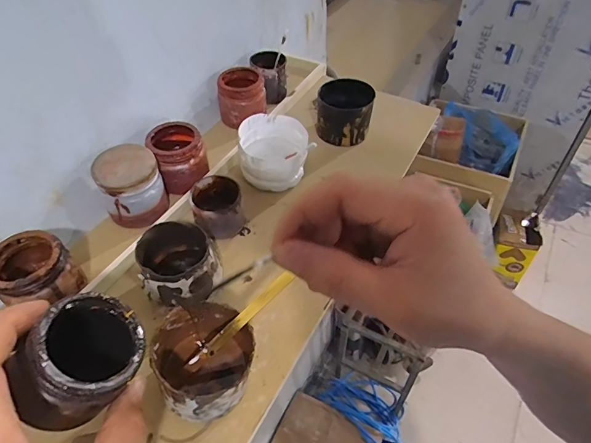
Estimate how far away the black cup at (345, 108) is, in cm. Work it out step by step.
Edge pixels: (345, 78), (345, 146)
True span ≈ 8.1 cm
Apparent span = 146 - 78 = 68 px
Focal length ≈ 400 px
Distance = focal length * true span / apparent span = 400 * 8.1 / 68 = 47.6 cm
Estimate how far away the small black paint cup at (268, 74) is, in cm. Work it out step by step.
Edge pixels: (268, 50), (268, 104)
True span ≈ 7.0 cm
Apparent span = 104 - 50 = 54 px
Distance = focal length * true span / apparent span = 400 * 7.0 / 54 = 51.9 cm
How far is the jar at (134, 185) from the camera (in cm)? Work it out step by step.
Edge pixels: (114, 146), (149, 225)
True span ≈ 8.2 cm
Apparent span = sqrt((149 - 114)^2 + (225 - 146)^2) = 86 px
Distance = focal length * true span / apparent span = 400 * 8.2 / 86 = 38.1 cm
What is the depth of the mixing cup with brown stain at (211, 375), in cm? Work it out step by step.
Edge pixels: (203, 301), (202, 422)
True span ≈ 8.7 cm
Apparent span = sqrt((203 - 202)^2 + (422 - 301)^2) = 121 px
Distance = focal length * true span / apparent span = 400 * 8.7 / 121 = 28.8 cm
